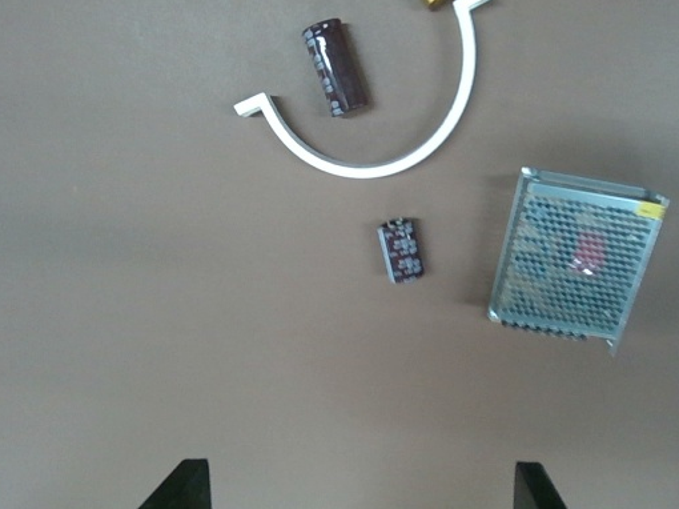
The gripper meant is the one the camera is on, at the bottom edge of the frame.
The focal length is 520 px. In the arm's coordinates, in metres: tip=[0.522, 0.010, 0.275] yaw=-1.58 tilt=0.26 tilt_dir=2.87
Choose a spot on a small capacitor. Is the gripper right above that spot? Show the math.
Small capacitor: pixel (329, 48)
Spot straight below the gripper: (403, 262)
Offset right in the image ≈ -0.049 m
Offset up in the image ≈ 0.157 m
Image right, in the arm's axes = (cos(yaw), sin(yaw)) = (cos(-1.58), sin(-1.58)) = (-0.009, -1.000)
Image up, in the arm's axes = (-sin(yaw), cos(yaw)) = (1.000, -0.009)
Move = offset right * image right + offset up * image up = -0.049 * (-0.009, -1.000) + 0.157 * (1.000, -0.009) = (0.157, 0.048) m
New position = tip + move = (0.522, 0.010) + (0.157, 0.048) = (0.679, 0.058) m
Length of the move = sqrt(0.157^2 + 0.048^2) = 0.164 m
Lined up (within 0.02 m)? 0.164 >= 0.02, so no
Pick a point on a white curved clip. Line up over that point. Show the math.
White curved clip: pixel (465, 4)
Spot straight below the gripper: (403, 262)
Offset right in the image ≈ 0.043 m
Offset up in the image ≈ 0.181 m
Image right, in the arm's axes = (cos(yaw), sin(yaw)) = (cos(-1.58), sin(-1.58)) = (-0.009, -1.000)
Image up, in the arm's axes = (-sin(yaw), cos(yaw)) = (1.000, -0.009)
Move = offset right * image right + offset up * image up = 0.043 * (-0.009, -1.000) + 0.181 * (1.000, -0.009) = (0.181, -0.045) m
New position = tip + move = (0.522, 0.010) + (0.181, -0.045) = (0.703, -0.035) m
Length of the move = sqrt(0.181^2 + (-0.045)^2) = 0.187 m
Lined up before the move (within 0.02 m)? 0.187 >= 0.02, so no
